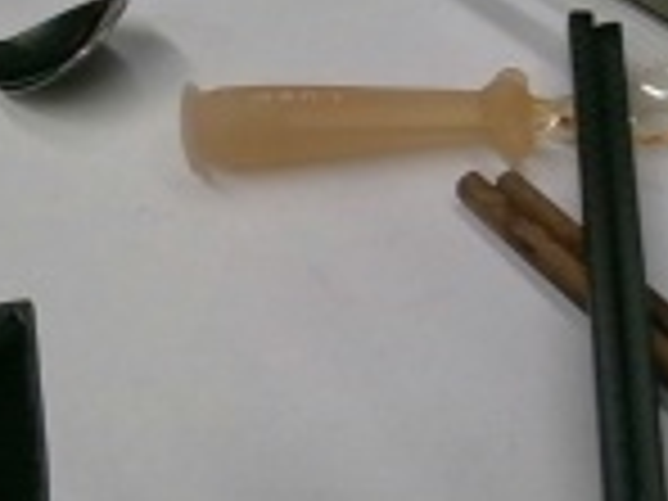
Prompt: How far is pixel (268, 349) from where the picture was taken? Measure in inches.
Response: Estimated at 7.8 in.

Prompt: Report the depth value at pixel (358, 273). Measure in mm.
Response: Roughly 207 mm from the viewpoint.

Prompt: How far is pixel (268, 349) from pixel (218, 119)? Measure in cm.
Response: Roughly 5.7 cm in a straight line.

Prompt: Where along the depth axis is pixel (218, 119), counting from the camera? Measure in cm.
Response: About 22.3 cm from the camera.

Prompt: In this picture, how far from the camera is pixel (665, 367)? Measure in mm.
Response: About 176 mm.

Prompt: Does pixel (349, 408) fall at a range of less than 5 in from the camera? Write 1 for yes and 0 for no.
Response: 0

